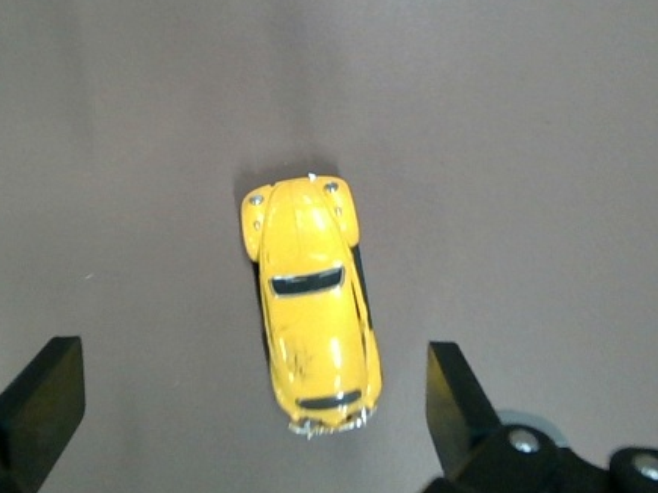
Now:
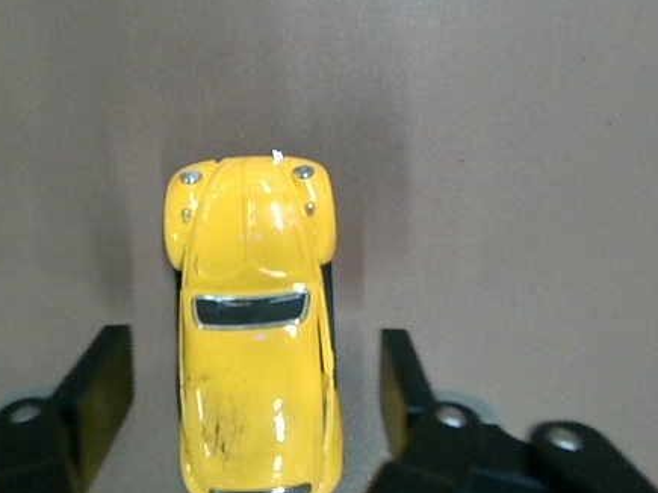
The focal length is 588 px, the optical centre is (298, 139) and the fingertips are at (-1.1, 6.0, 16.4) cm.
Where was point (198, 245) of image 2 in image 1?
[268, 244]
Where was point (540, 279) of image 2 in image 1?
[507, 239]
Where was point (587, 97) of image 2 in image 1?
[526, 106]
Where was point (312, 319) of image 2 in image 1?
[348, 284]
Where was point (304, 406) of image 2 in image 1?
[350, 341]
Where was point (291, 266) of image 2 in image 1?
[330, 251]
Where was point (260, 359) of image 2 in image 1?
[318, 313]
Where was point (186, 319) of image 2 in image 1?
[266, 293]
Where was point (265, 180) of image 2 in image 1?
[306, 195]
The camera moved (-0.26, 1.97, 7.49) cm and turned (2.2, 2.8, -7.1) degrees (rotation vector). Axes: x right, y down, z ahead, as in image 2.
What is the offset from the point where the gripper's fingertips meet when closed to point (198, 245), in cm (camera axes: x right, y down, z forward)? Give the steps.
In image 1: (268, 244)
Lens distortion: small
Corrected for the turn = (268, 244) rotated by (-2.2, -2.8, 7.1) degrees = (224, 262)
Disparity in x = 224 - 198 = 26 px
Pixels from centre = 224 - 298 = -74 px
Depth = (focal length * move right - pixels from centre * move ahead) / disparity = (588 * (-0.26) - (-74) * 7.49) / 26 = (-152.88 - (-554.26)) / 26 = 401.38 / 26 = 15.4 cm
Right of the camera = (x - centre x) * depth / focal length = (198 - 298) * 15.4 / 588 = -2.6 cm
Down from the camera = (y - centre y) * depth / focal length = (245 - 139) * 15.4 / 588 = 2.8 cm
Offset = (right, down, depth) - fingertips = (-2.6, 2.8, 15.4) - (-1.1, 6.0, 16.4) = (-1.5, -3.2, -1.0) cm
Between the fingers? no
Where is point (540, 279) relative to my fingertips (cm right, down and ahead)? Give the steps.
In image 1: (507, 239)
Lens distortion: small
Corrected for the turn = (507, 239) rotated by (-2.2, -2.8, 7.1) degrees = (462, 284)
Disparity in x = 462 - 540 = -78 px
Pixels from centre = 462 - 298 = 164 px
Depth = (focal length * move right - pixels from centre * move ahead) / disparity = (588 * (-0.26) - 164 * 7.49) / (-78) = (-152.88 - 1228.36) / (-78) = -1381.24 / (-78) = 17.7 cm
Right of the camera = (x - centre x) * depth / focal length = (540 - 298) * 17.7 / 588 = 7.3 cm
Down from the camera = (y - centre y) * depth / focal length = (279 - 139) * 17.7 / 588 = 4.2 cm
Offset = (right, down, depth) - fingertips = (7.3, 4.2, 17.7) - (-1.1, 6.0, 16.4) = (8.4, -1.8, 1.3) cm
Between the fingers? no
